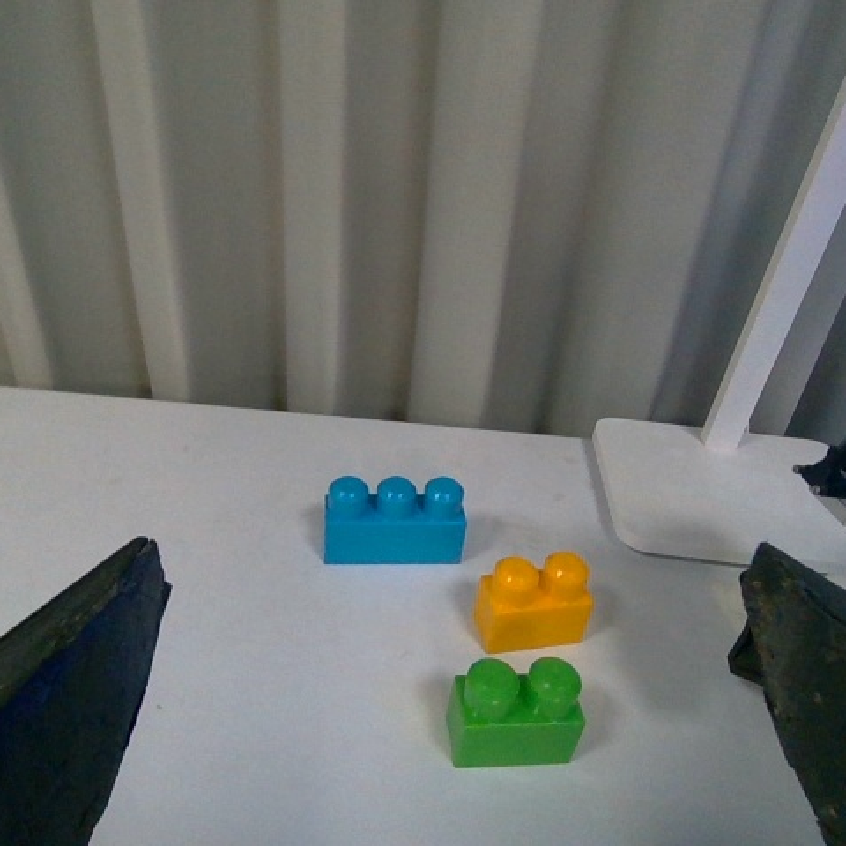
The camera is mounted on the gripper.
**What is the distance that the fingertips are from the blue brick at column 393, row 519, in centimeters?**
37.8 centimeters.

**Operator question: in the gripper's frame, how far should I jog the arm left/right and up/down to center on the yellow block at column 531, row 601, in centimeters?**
7.9 centimeters to the right, 23.0 centimeters down.

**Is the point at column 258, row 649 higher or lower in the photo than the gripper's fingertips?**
Lower.

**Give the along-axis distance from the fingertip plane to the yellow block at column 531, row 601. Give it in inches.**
9.2 inches.

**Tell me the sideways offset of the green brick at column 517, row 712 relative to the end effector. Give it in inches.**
2.3 inches to the right.

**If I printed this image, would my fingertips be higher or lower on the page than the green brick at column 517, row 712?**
Higher.

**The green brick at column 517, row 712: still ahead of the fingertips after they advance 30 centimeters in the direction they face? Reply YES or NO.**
NO.

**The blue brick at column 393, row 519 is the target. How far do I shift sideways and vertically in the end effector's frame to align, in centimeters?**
0.2 centimeters to the left, 22.2 centimeters down.

